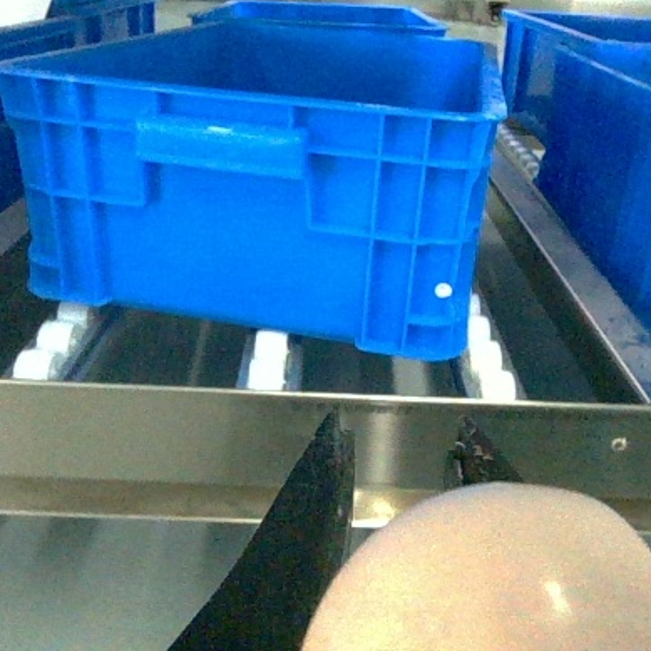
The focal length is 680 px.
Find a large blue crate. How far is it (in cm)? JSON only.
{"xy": [325, 148], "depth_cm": 37.9}
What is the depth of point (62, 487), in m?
0.392
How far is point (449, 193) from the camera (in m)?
0.385
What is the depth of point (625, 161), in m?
0.536
